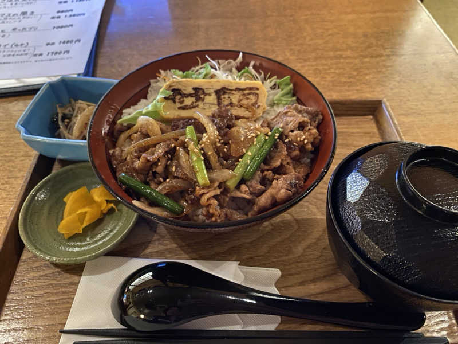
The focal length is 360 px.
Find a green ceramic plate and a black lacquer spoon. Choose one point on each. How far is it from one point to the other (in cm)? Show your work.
Green ceramic plate: pixel (52, 212), depth ≈ 26.1 cm
Black lacquer spoon: pixel (224, 296), depth ≈ 21.1 cm
Difference across the image ≈ 13.1 cm
Depth difference = 26.1 - 21.1 = 5.0 cm
Distance = sqrt(difference across the image^2 + depth difference^2) = sqrt(13.1^2 + 5.0^2) = 14.0 cm
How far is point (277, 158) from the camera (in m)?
0.250
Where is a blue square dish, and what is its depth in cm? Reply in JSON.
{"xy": [46, 108], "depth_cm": 32.0}
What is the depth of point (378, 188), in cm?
18.8
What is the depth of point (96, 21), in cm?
44.3
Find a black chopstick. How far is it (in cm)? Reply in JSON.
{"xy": [245, 333], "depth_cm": 20.6}
